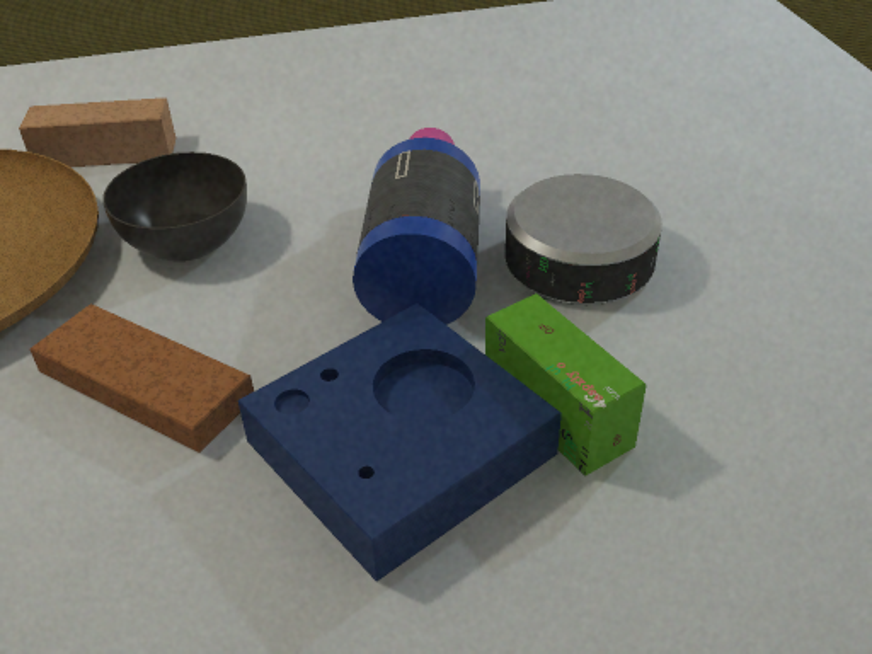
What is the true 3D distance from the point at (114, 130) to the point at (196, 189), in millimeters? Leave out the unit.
84

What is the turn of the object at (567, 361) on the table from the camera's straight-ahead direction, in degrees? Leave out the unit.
33

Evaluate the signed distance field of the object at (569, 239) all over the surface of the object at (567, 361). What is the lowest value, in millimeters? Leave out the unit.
42

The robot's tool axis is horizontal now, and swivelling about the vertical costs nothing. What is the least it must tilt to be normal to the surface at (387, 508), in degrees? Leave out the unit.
90

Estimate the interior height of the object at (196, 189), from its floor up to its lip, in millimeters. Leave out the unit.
33

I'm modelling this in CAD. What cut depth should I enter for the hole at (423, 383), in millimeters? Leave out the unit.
9

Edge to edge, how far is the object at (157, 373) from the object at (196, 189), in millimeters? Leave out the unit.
47

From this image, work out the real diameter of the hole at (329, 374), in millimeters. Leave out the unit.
9

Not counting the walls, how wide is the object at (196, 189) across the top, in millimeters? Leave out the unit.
78

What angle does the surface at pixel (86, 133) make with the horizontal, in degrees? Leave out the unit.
89

